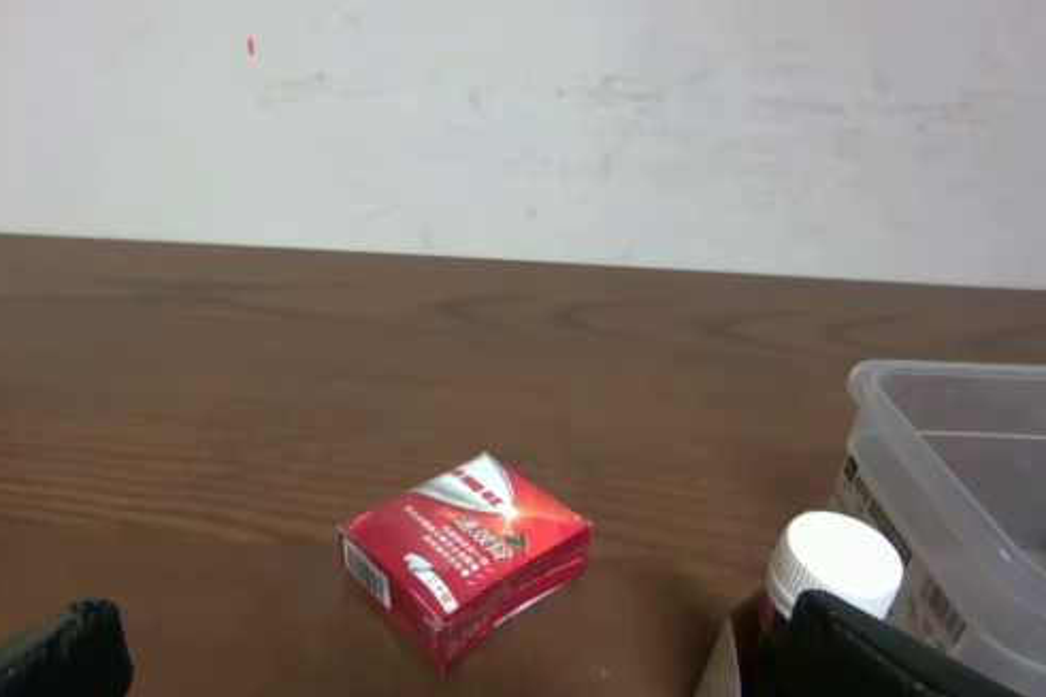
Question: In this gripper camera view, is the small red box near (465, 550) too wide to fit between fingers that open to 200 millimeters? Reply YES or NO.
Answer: NO

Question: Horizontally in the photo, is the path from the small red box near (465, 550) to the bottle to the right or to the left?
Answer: right

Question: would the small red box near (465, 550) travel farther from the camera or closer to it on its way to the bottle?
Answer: closer

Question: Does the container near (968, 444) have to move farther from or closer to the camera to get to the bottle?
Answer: closer

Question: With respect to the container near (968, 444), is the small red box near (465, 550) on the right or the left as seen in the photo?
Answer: left

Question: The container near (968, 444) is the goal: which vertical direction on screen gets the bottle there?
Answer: up

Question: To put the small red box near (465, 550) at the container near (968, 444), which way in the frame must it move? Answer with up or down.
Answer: up

